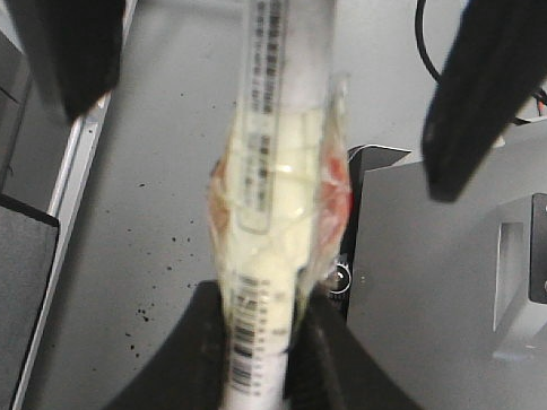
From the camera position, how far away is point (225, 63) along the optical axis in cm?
117.8

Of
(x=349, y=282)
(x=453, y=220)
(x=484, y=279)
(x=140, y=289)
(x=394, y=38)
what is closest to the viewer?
(x=484, y=279)

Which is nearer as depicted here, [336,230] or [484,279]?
[336,230]

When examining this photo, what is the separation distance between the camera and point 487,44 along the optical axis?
0.079 meters

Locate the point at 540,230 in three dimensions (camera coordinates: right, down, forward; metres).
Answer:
(0.163, 0.015, 0.349)

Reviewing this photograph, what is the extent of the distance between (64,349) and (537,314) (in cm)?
91.5

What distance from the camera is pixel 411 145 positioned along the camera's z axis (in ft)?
3.840

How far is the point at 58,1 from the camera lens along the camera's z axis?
0.076 metres

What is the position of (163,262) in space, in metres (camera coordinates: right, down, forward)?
(-0.216, 0.112, 1.098)

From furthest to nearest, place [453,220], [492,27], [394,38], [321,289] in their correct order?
1. [394,38]
2. [453,220]
3. [321,289]
4. [492,27]

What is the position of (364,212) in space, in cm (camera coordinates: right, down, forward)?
(15.0, 1.3, 92.6)

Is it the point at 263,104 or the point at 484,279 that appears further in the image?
the point at 484,279

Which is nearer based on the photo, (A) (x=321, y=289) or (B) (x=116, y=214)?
(A) (x=321, y=289)

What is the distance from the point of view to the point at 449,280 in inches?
24.69

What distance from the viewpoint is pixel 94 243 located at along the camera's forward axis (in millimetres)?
1097

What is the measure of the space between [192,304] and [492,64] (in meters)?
0.064

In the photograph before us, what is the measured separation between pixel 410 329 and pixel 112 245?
63.0 centimetres

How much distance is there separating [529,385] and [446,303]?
6.44 inches

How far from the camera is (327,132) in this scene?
0.089 m

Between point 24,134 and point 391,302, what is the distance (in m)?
0.805

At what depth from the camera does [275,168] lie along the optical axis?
0.086m

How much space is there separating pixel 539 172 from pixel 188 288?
0.736 m

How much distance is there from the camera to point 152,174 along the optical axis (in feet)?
3.702
